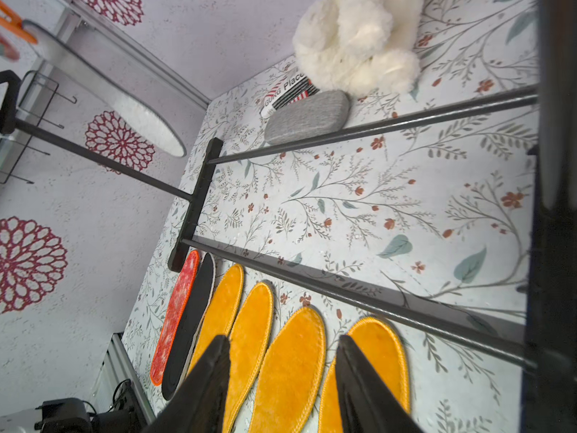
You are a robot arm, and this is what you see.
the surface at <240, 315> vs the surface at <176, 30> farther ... the surface at <176, 30>
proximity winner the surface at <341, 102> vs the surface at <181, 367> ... the surface at <341, 102>
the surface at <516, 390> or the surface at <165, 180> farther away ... the surface at <165, 180>
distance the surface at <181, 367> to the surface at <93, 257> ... 18.1 in
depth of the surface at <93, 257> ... 26.0 in
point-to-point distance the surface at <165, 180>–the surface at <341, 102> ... 26.0 in
